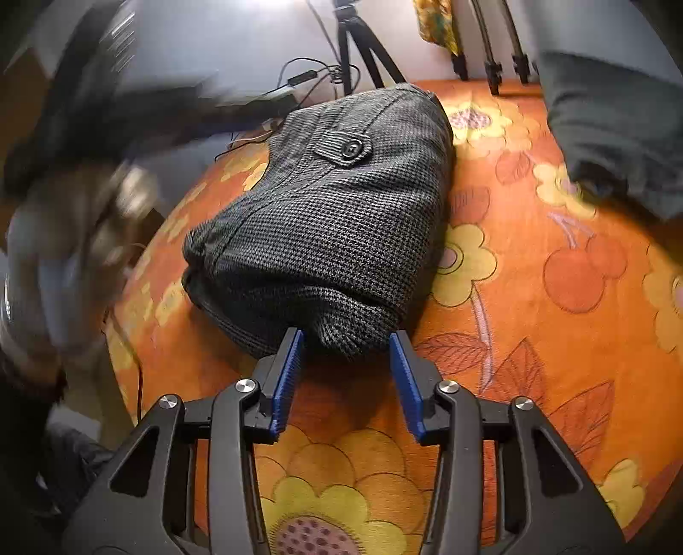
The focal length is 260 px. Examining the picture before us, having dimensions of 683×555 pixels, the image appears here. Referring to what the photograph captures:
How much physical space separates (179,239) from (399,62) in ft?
1.574

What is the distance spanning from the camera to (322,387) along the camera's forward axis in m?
0.145

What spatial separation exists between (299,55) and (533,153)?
461 millimetres

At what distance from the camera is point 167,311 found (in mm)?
261

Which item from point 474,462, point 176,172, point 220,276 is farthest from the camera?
point 176,172

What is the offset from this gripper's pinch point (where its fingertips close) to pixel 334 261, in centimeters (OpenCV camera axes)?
(-0.5, -4.1, -0.2)

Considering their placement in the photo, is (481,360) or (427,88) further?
(427,88)

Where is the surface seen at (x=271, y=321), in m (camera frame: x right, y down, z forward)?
(-0.042, 0.029, 0.149)

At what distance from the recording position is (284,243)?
0.139m

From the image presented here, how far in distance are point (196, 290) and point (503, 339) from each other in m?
0.225

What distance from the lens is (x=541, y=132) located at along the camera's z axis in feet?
0.608

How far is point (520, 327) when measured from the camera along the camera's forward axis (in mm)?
114

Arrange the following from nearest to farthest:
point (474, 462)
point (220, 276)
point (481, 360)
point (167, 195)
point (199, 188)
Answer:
point (474, 462)
point (481, 360)
point (220, 276)
point (199, 188)
point (167, 195)

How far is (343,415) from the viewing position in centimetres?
13.0

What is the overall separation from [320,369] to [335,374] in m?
0.010

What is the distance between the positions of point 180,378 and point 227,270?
5.18 inches

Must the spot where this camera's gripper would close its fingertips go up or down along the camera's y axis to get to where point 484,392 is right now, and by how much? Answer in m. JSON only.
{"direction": "down", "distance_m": 0.022}

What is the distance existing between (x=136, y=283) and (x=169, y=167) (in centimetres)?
100.7

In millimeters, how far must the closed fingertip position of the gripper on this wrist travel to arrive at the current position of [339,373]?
28

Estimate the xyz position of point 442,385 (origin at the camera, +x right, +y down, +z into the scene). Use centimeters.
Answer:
(3.1, 3.6, 7.3)

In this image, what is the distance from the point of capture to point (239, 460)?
45 mm

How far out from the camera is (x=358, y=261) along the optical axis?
0.418 ft

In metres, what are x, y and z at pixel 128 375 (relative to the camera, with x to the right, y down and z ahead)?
(-0.268, 0.130, 0.229)

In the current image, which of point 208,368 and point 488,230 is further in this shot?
point 208,368

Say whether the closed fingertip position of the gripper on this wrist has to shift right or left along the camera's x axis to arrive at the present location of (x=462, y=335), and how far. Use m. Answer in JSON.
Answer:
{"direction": "right", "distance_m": 0.062}

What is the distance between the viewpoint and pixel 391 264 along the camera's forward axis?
0.129 m

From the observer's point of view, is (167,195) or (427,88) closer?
(427,88)
